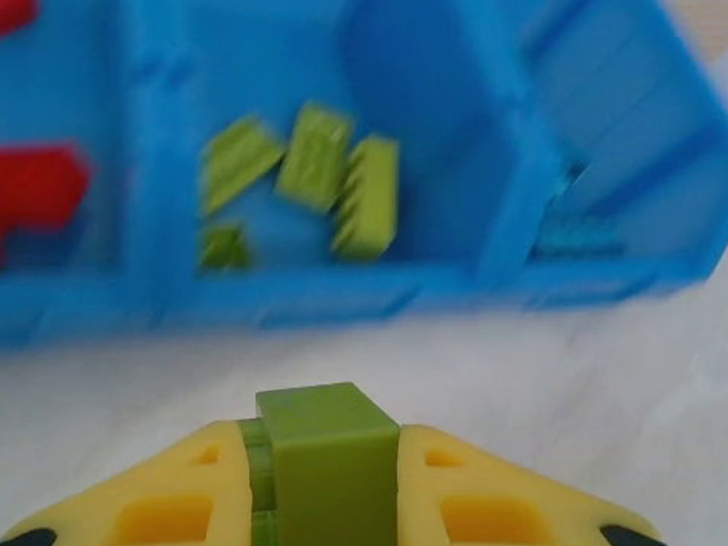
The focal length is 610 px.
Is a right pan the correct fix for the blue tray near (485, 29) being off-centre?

yes

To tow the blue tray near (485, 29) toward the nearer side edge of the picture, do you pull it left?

no

